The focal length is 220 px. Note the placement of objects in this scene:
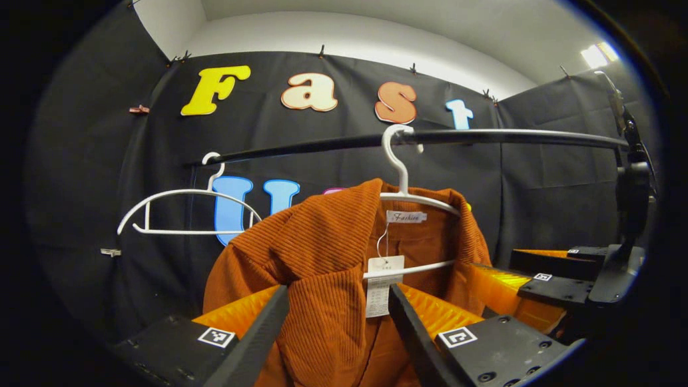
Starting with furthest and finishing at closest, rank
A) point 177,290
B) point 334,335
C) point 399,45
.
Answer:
point 399,45
point 177,290
point 334,335

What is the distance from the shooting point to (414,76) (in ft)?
2.878

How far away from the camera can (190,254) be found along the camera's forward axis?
628mm

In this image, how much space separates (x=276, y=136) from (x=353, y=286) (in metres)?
0.699

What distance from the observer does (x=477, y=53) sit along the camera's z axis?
4.816 ft

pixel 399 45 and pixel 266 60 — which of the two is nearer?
pixel 266 60

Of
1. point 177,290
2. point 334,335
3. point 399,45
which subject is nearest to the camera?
point 334,335

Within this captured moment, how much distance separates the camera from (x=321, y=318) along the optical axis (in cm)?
15.1

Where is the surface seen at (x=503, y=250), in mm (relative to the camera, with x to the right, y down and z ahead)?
(796, 325, 808)

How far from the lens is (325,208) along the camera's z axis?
188mm

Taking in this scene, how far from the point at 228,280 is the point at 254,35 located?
204.8 centimetres

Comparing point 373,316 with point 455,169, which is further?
point 455,169

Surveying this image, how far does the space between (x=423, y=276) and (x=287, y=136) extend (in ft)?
2.241

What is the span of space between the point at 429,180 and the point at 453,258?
1.957ft

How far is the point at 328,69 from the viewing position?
813 mm

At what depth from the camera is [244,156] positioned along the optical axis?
0.338 m

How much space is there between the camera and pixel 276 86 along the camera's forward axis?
0.759 metres

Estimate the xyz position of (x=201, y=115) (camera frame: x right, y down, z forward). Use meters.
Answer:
(-0.594, -0.366, 0.689)

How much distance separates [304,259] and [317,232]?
0.095 feet

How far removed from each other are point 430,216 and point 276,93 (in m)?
0.804

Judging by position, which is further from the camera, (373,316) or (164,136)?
(164,136)

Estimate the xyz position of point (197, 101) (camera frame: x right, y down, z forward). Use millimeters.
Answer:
(-643, -455, 690)

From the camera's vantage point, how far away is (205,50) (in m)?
1.135
